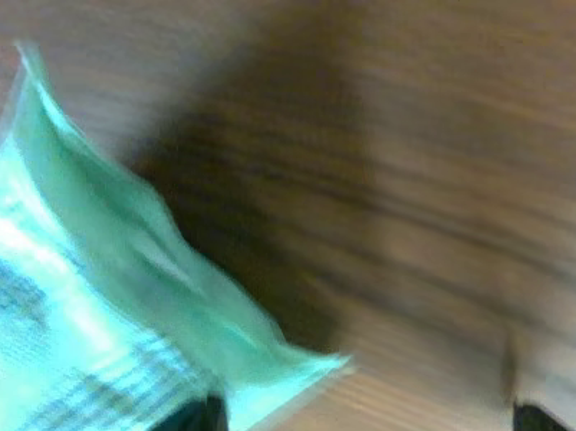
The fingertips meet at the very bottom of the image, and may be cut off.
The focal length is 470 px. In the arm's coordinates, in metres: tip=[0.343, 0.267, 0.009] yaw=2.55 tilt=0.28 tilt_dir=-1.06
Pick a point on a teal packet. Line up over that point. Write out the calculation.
Teal packet: pixel (79, 328)
Spot straight below the gripper: (374, 384)
Offset right in the image ~ -0.059 m
Offset up in the image ~ 0.017 m
Image right, in the arm's axes = (cos(yaw), sin(yaw)) = (cos(2.55), sin(2.55)) = (-0.830, 0.558)
Image up, in the arm's axes = (-sin(yaw), cos(yaw)) = (-0.558, -0.830)
Move = offset right * image right + offset up * image up = -0.059 * (-0.830, 0.558) + 0.017 * (-0.558, -0.830) = (0.039, -0.047) m
Goal = tip + move = (0.343, 0.267) + (0.039, -0.047) = (0.382, 0.220) m
Length of the move = sqrt(0.039**2 + (-0.047)**2) = 0.061 m
Lined up to begin with (within 0.02 m)? 0.061 >= 0.02, so no
